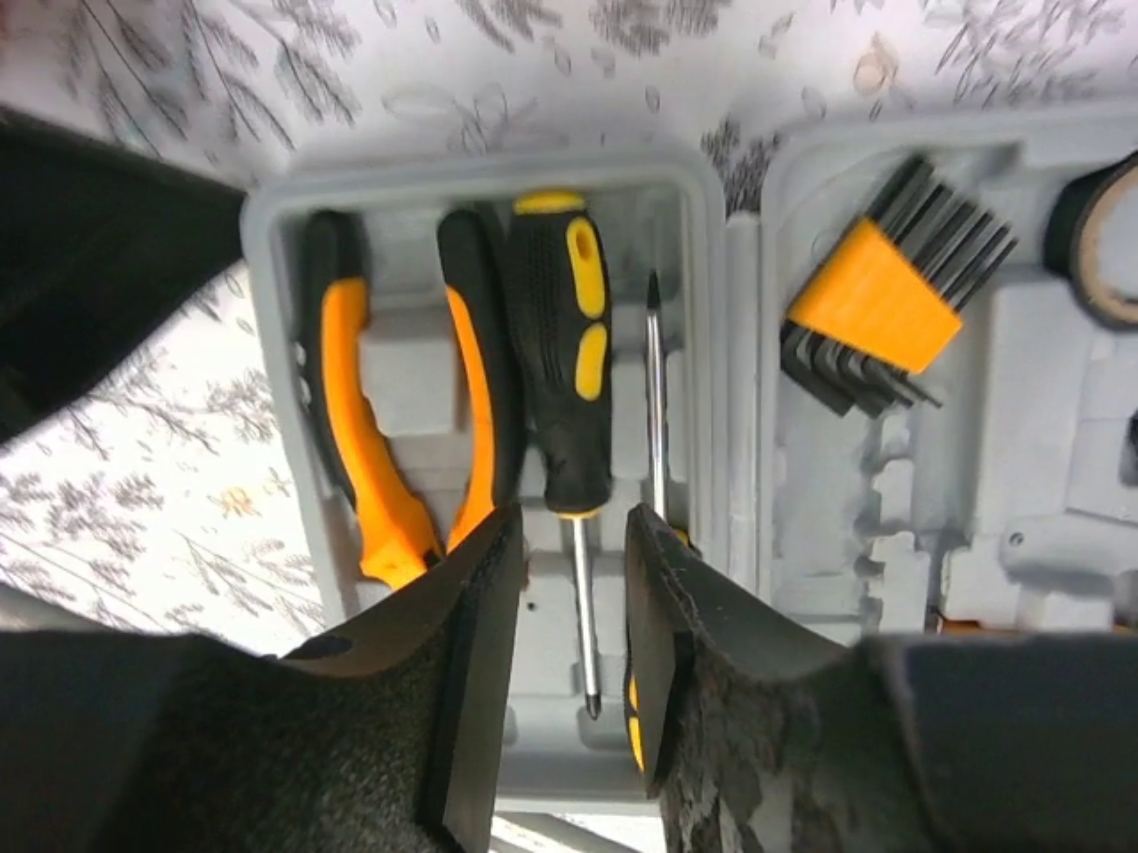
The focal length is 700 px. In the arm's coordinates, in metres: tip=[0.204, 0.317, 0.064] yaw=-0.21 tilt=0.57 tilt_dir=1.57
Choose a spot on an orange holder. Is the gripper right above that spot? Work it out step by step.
Orange holder: pixel (872, 294)
Going straight down, the gripper lands at: (592, 460)
Offset right in the image ~ 0.068 m
Offset up in the image ~ 0.043 m
Image right, in the arm's axes = (cos(yaw), sin(yaw)) = (cos(-0.21), sin(-0.21)) = (0.978, -0.208)
Image up, in the arm's axes = (-sin(yaw), cos(yaw)) = (0.208, 0.978)
Move = offset right * image right + offset up * image up = 0.068 * (0.978, -0.208) + 0.043 * (0.208, 0.978) = (0.075, 0.028) m
Goal = tip + move = (0.204, 0.317) + (0.075, 0.028) = (0.279, 0.345) m
Length of the move = sqrt(0.075**2 + 0.028**2) = 0.080 m
Lined up (within 0.02 m)? 0.080 >= 0.02, so no
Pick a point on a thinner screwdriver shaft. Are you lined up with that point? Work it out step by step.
Thinner screwdriver shaft: pixel (655, 391)
Going straight down, the gripper lands at: (592, 460)
Offset right in the image ~ 0.016 m
Offset up in the image ~ 0.018 m
Image right, in the arm's axes = (cos(yaw), sin(yaw)) = (cos(-0.21), sin(-0.21)) = (0.978, -0.208)
Image up, in the arm's axes = (-sin(yaw), cos(yaw)) = (0.208, 0.978)
Move = offset right * image right + offset up * image up = 0.016 * (0.978, -0.208) + 0.018 * (0.208, 0.978) = (0.019, 0.014) m
Goal = tip + move = (0.204, 0.317) + (0.019, 0.014) = (0.223, 0.331) m
Length of the move = sqrt(0.019**2 + 0.014**2) = 0.024 m
Lined up (within 0.02 m)? 0.024 >= 0.02, so no
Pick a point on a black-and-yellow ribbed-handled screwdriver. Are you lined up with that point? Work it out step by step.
Black-and-yellow ribbed-handled screwdriver: pixel (559, 356)
Going straight down, the gripper lands at: (592, 460)
Offset right in the image ~ -0.007 m
Offset up in the image ~ 0.029 m
Image right, in the arm's axes = (cos(yaw), sin(yaw)) = (cos(-0.21), sin(-0.21)) = (0.978, -0.208)
Image up, in the arm's axes = (-sin(yaw), cos(yaw)) = (0.208, 0.978)
Move = offset right * image right + offset up * image up = -0.007 * (0.978, -0.208) + 0.029 * (0.208, 0.978) = (-0.001, 0.030) m
Goal = tip + move = (0.204, 0.317) + (-0.001, 0.030) = (0.203, 0.347) m
Length of the move = sqrt((-0.001)**2 + 0.030**2) = 0.030 m
Lined up (within 0.02 m)? 0.030 >= 0.02, so no
